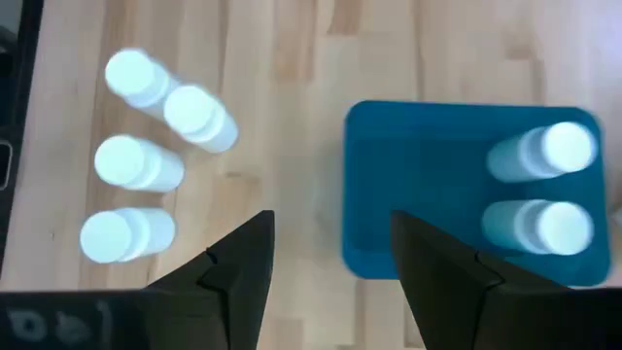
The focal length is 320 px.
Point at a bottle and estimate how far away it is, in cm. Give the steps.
Location: (549, 152)
Edge pixels: (536, 129), (547, 178)
Apparent size = sqrt((547 - 536)**2 + (178 - 129)**2) = 50 px
Actual size ~ 3.8 cm
Depth = focal length * actual size / apparent size = 320 * 3.8 / 50 = 24.3 cm
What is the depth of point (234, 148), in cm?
29.9
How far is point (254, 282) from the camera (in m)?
0.081
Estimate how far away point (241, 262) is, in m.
0.071
